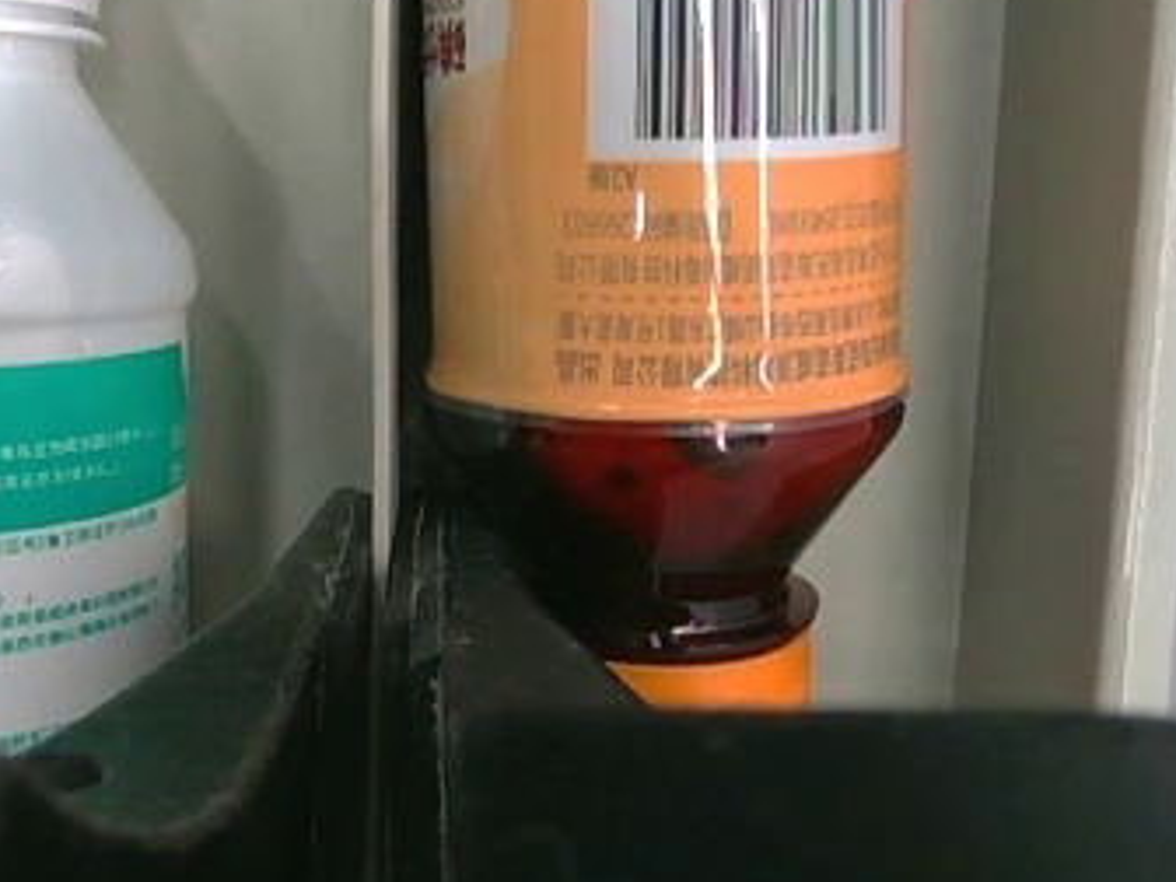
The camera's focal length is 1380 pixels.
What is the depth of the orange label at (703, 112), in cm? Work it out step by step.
True size ≈ 4.0 cm
Endpoints: (428, 112), (901, 112)
Apparent size = 901 - 428 = 473 px
Depth = focal length · true size / apparent size = 1380 · 4.0 / 473 = 11.7 cm
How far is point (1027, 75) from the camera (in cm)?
14.5
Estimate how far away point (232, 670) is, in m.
0.090
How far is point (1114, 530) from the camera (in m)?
0.128
